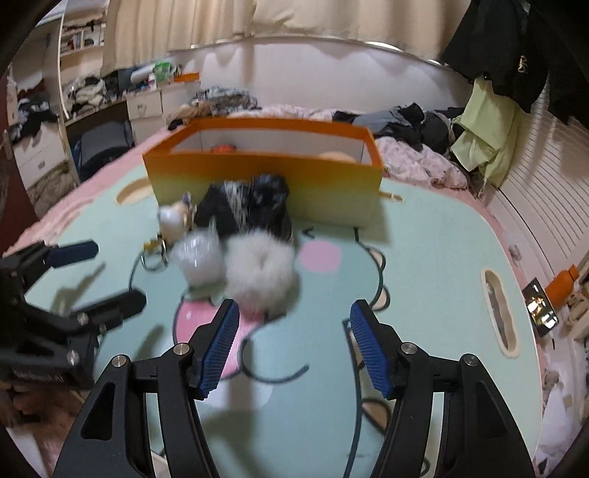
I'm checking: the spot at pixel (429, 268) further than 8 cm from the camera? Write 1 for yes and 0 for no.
1
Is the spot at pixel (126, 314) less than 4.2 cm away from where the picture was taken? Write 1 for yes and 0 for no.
0
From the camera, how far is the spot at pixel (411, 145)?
86.1 cm
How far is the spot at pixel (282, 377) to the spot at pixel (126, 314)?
9.8 cm
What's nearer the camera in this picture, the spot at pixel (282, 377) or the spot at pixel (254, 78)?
The spot at pixel (282, 377)
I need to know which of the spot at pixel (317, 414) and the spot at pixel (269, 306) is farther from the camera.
The spot at pixel (269, 306)
